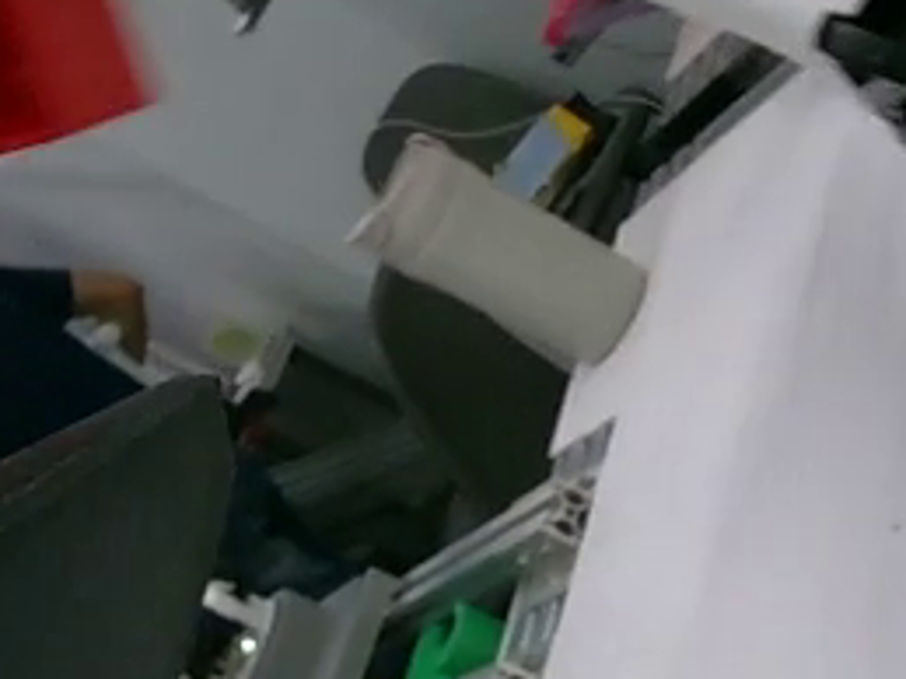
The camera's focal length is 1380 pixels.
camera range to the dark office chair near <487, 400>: 202 cm
